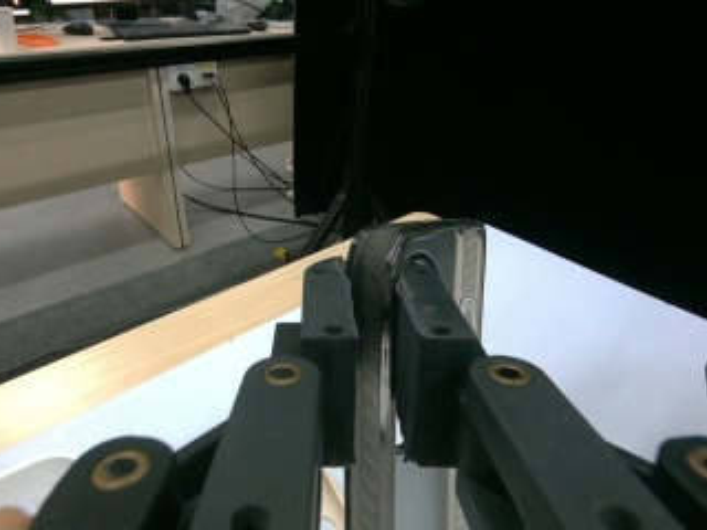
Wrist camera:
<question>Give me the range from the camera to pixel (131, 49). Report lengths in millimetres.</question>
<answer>986mm</answer>
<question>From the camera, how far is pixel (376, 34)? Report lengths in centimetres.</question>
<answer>134.9cm</answer>
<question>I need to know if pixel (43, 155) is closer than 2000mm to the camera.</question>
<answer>yes</answer>
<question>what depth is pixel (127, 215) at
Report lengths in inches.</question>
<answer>81.1in</answer>
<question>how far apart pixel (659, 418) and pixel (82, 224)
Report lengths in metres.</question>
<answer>2.122m</answer>
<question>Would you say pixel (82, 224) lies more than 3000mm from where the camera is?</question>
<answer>no</answer>
